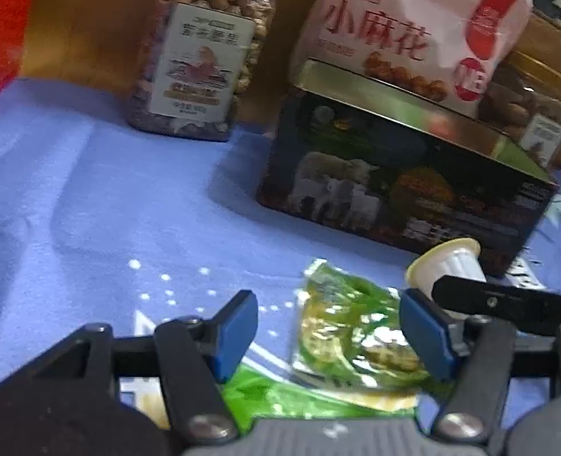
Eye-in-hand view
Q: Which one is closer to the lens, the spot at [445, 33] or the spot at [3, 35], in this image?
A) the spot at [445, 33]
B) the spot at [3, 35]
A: B
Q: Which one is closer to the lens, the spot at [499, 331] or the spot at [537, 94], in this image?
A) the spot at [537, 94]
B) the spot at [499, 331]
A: B
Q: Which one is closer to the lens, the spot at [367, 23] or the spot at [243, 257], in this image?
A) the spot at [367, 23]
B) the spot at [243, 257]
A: B
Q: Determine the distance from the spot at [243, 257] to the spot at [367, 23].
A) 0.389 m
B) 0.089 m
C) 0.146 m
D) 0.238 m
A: D
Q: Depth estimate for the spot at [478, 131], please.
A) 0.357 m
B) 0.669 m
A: A
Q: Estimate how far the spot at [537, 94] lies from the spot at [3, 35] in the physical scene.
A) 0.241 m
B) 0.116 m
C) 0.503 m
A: C
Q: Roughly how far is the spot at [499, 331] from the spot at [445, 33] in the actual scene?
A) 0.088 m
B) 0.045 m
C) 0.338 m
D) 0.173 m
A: C
